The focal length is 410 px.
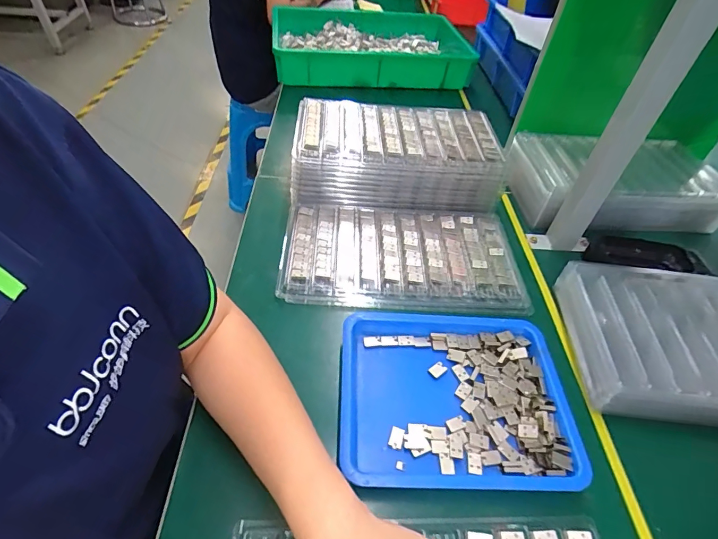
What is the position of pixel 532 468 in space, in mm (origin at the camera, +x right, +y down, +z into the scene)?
(153, 175, 361)

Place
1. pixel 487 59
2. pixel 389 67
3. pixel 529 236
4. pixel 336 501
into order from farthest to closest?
1. pixel 487 59
2. pixel 389 67
3. pixel 529 236
4. pixel 336 501

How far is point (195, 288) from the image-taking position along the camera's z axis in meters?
0.321

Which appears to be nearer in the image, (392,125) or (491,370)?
(491,370)

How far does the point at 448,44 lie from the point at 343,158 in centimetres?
67.6

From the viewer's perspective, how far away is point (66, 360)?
0.201 metres

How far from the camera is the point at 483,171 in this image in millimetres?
566

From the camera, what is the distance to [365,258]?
524 millimetres

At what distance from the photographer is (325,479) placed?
0.938 feet

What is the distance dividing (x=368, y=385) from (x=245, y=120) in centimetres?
136.8

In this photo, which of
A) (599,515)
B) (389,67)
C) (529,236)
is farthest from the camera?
(389,67)

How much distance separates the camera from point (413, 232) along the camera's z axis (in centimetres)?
55.7

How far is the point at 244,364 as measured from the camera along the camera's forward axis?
33.8 cm

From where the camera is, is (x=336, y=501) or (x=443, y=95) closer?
(x=336, y=501)

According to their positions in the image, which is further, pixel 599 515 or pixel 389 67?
pixel 389 67

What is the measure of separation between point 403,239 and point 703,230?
0.468m

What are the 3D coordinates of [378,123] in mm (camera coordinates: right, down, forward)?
(30, -218, 611)

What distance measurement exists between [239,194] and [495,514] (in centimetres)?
159.1

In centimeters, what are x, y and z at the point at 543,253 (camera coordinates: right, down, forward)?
(26.1, -2.3, 58.1)

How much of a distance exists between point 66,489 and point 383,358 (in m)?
0.289

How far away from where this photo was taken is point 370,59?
88.3 cm

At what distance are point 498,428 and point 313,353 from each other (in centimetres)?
20.2

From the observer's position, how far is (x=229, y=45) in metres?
1.352
